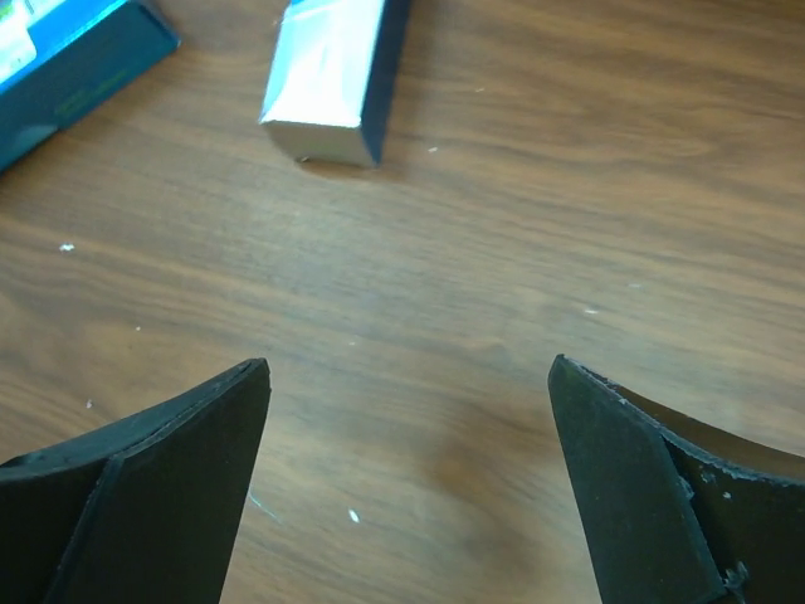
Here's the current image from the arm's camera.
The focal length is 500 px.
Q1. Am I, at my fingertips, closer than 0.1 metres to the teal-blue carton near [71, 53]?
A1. no

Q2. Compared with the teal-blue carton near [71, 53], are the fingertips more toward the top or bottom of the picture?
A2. bottom

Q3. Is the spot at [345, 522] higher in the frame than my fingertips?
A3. no

